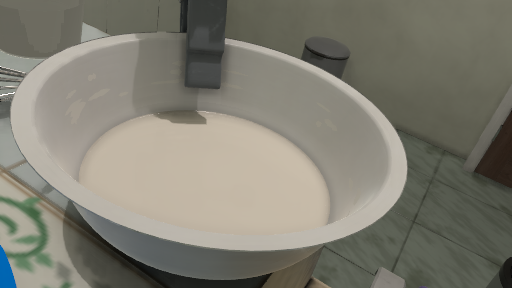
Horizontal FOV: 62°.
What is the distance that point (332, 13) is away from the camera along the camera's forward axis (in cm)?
237.5

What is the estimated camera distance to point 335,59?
218.7 centimetres

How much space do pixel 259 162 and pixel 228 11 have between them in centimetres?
254.0

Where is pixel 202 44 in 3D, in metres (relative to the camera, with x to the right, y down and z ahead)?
(-0.042, -0.078, 0.334)

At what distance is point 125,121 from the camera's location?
1.107ft

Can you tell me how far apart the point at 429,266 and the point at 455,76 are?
105.9cm

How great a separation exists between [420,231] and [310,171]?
1.574 meters

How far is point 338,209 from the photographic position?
0.953ft

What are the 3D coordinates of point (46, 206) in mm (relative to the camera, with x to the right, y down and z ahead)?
(-143, 43, 292)

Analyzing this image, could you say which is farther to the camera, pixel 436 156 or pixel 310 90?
pixel 436 156

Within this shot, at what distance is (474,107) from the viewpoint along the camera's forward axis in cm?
218.7

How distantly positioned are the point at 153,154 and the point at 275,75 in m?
0.125

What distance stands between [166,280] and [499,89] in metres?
2.244

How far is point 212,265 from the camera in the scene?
211 mm

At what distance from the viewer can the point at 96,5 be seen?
1.861 m

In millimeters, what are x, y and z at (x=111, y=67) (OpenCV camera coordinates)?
(-108, -57, 320)

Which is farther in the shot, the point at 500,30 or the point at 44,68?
the point at 500,30

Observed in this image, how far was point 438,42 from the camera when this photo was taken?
2154 millimetres

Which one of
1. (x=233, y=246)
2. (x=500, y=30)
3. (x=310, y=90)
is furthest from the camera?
(x=500, y=30)

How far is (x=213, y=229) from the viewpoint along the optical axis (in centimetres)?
26.3

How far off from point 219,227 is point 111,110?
132 mm

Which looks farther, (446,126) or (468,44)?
(446,126)

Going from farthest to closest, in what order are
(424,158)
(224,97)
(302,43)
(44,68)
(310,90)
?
(302,43)
(424,158)
(224,97)
(310,90)
(44,68)
